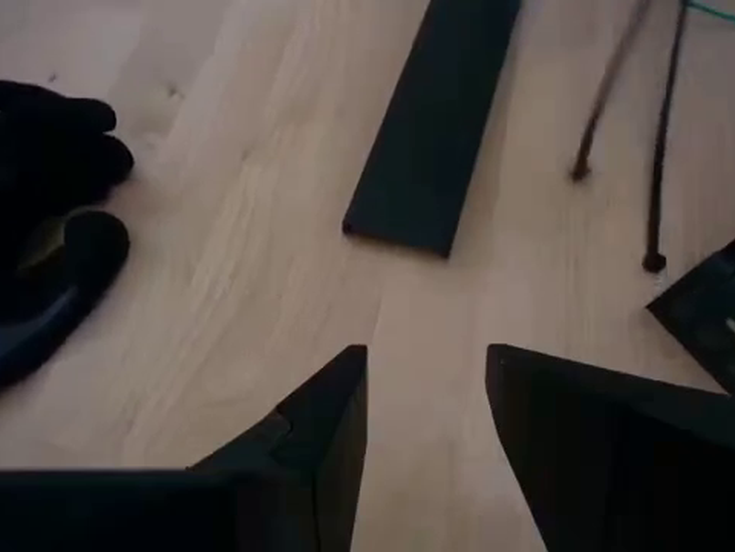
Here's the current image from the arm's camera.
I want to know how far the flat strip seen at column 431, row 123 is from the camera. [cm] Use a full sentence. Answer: The flat strip seen at column 431, row 123 has a depth from the camera of 24.9 cm.
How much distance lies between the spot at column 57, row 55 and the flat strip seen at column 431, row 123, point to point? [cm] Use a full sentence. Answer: Measured in 3D, the distance from the spot at column 57, row 55 to the flat strip seen at column 431, row 123 is 22.0 cm.
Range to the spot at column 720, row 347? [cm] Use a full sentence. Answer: The image puts the spot at column 720, row 347 at a depth of 18.6 cm.
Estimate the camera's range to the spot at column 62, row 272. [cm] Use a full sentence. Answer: Looking through the camera, the spot at column 62, row 272 is about 21.0 cm away.
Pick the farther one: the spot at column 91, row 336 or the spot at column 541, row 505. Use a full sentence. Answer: As for the spot at column 91, row 336 and the spot at column 541, row 505, the farther away is the spot at column 91, row 336.
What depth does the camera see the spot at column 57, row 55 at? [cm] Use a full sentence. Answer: The spot at column 57, row 55 appears at a camera distance of 29.1 cm.
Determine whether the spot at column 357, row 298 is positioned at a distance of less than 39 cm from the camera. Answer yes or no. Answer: yes
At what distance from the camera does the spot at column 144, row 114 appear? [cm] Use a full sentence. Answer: Measured from the camera, the spot at column 144, row 114 is 26.7 cm away.
